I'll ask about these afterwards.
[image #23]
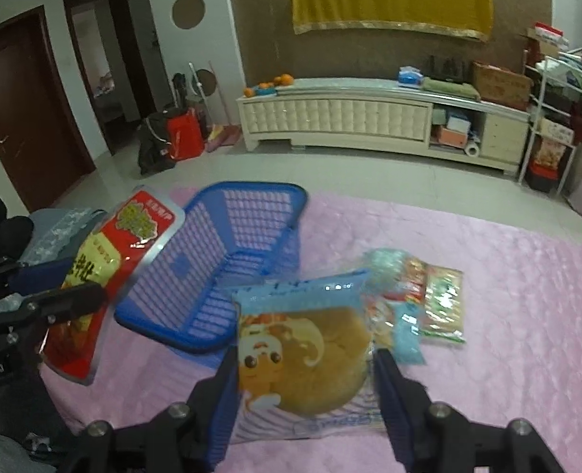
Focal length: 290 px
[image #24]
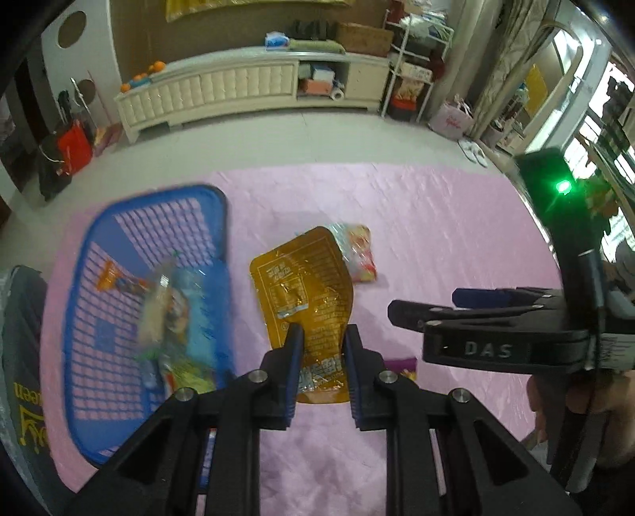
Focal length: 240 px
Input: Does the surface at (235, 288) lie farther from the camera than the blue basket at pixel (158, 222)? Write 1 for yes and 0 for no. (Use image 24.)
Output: 1
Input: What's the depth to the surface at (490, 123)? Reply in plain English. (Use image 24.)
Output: Around 141.0 cm.
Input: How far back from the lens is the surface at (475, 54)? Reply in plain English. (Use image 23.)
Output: 122.9 cm, roughly.
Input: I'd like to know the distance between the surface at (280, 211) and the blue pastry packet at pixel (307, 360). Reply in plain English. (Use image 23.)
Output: I get 34.4 cm.
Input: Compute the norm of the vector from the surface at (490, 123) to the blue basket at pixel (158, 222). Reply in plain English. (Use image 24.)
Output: It comes to 229.7 cm.
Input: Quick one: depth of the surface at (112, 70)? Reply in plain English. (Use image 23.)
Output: 276.8 cm from the camera.
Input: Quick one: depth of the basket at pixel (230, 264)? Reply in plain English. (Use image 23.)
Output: 47.8 cm or so.
